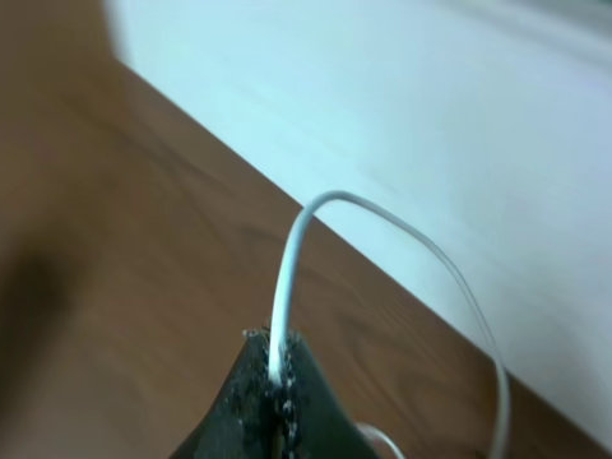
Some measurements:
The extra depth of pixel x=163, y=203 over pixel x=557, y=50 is 314 millimetres.
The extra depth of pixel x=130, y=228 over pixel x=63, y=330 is 108 millimetres.
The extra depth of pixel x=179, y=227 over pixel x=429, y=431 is 126 millimetres.
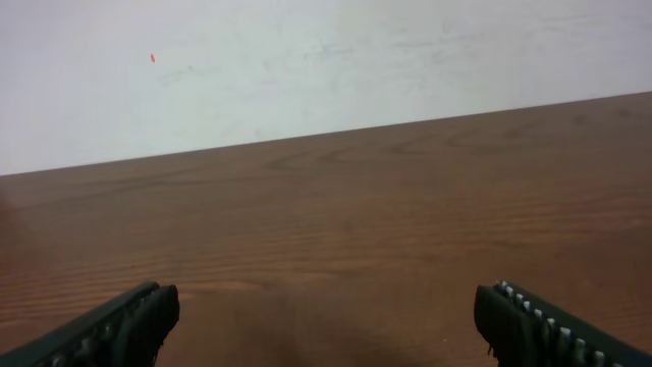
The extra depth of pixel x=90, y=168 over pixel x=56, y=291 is 249 millimetres.
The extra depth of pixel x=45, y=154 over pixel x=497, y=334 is 490 millimetres.
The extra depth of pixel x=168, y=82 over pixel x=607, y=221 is 191 millimetres.
